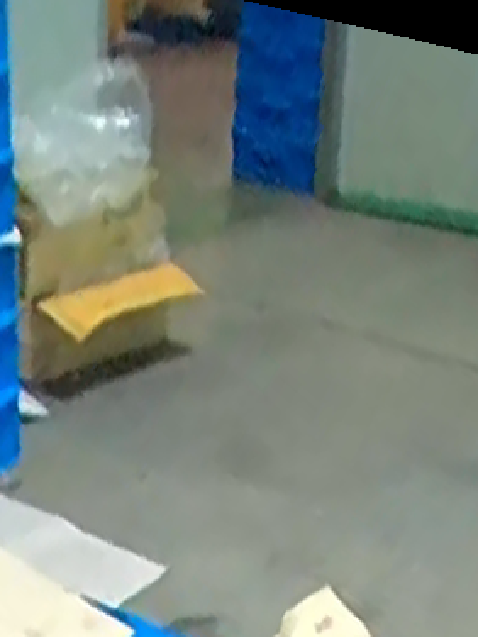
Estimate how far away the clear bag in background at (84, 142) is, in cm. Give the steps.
Opposite edges: (87, 64), (87, 218)
True size: about 21.6 cm
Size in pixels = 218 - 64 = 154 px
Focal length: about 1190 px
Depth = focal length * true size / size in pixels = 1190 * 21.6 / 154 = 166.9 cm
